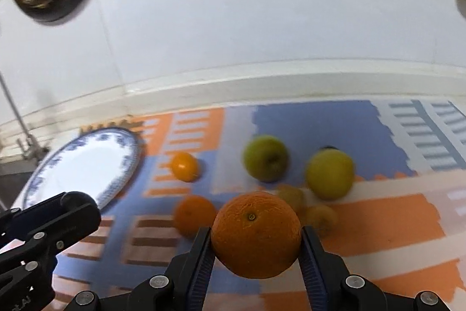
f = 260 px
Measured point to point, the green apple at [265, 155] and the blue-and-white plate at [99, 161] are 25.6 centimeters apart.
The orange at [255, 237] has a width of 3.6 centimeters.
The estimated distance from the orange at [255, 237] to the small yellow fruit at [293, 195] is 14.1 centimeters.
The camera sees the green apple at [265, 155] at a depth of 25.6 centimeters.
